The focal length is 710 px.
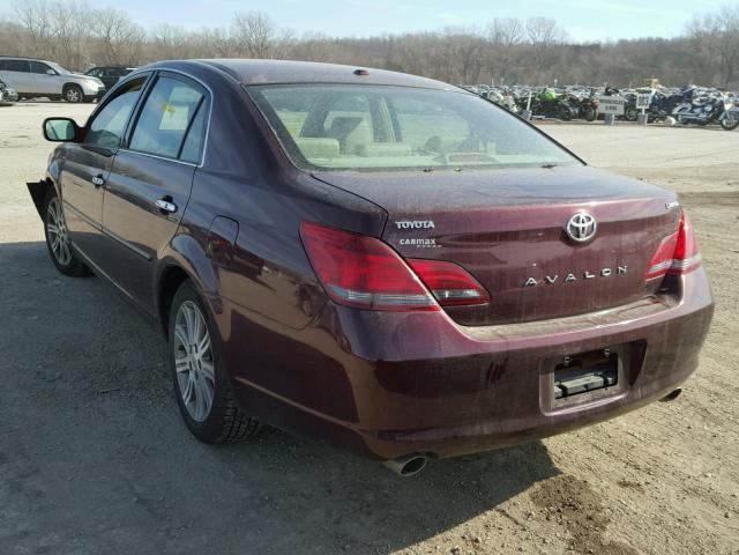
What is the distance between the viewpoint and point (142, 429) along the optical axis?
3320 mm

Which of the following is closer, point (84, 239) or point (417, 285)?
point (417, 285)

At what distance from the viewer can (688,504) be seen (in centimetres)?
281

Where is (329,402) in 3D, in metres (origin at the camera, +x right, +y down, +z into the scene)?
(-0.13, 0.42, 2.37)

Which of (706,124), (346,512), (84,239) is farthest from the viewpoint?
(706,124)

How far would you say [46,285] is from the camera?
5449 mm

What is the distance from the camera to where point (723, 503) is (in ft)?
9.24

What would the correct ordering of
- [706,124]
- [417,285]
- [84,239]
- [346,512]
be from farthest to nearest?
[706,124]
[84,239]
[346,512]
[417,285]

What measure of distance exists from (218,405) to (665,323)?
1.80m

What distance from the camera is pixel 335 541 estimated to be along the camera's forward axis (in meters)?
2.57

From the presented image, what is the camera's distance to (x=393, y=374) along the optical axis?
2221mm

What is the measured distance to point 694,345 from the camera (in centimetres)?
282

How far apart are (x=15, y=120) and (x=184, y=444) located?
20804 mm

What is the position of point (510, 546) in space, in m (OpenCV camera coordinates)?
(0.51, 0.96, 2.55)

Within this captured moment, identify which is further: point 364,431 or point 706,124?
point 706,124

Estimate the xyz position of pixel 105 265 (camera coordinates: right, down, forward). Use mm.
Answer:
(-1615, -74, 4352)

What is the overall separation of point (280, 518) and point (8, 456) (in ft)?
4.19

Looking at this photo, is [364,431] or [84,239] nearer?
[364,431]

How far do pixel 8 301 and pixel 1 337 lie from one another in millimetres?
753

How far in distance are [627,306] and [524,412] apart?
2.04 feet

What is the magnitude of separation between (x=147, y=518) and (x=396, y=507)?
95cm

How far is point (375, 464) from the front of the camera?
310cm

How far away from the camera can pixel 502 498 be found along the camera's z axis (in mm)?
2855
